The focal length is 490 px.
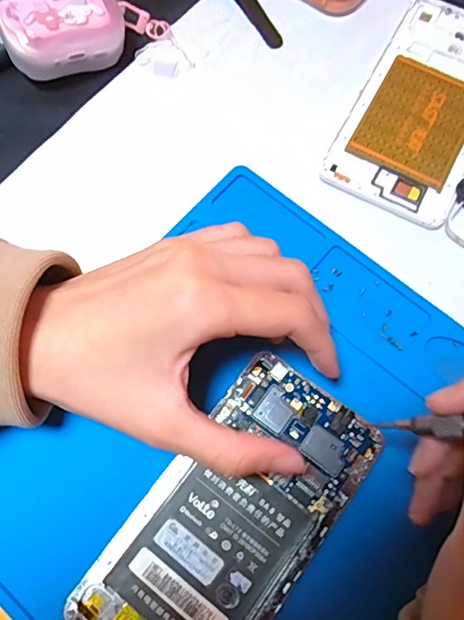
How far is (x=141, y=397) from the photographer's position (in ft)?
0.588

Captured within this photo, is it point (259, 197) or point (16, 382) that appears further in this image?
point (259, 197)

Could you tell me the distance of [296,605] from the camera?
0.659 ft

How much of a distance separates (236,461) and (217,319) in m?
0.052

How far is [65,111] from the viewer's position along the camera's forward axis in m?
0.283

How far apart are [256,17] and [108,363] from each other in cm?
24.4

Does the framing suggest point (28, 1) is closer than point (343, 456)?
No

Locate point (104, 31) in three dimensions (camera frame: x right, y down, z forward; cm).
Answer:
(-6.9, -14.9, 27.3)

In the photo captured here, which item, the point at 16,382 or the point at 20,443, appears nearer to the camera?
the point at 16,382

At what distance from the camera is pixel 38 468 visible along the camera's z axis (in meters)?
0.217

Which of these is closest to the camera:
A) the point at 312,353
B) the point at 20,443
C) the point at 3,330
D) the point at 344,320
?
the point at 3,330

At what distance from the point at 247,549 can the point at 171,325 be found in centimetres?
10.4

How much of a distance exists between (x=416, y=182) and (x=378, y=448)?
0.142 metres

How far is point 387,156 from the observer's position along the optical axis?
0.892 ft

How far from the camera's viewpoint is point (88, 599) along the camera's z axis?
0.193m

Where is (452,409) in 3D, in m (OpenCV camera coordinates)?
(0.073, 0.033, 0.163)

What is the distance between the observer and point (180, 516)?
0.677 feet

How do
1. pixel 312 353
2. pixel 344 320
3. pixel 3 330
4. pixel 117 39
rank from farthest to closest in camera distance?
pixel 117 39 → pixel 344 320 → pixel 312 353 → pixel 3 330

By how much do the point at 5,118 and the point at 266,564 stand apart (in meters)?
0.273

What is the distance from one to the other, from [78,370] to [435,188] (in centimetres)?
20.5

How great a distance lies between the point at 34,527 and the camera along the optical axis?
21.1 cm

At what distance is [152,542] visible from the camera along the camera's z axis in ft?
0.664

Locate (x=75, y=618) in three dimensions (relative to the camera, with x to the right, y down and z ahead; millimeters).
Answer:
(-64, 126, 193)
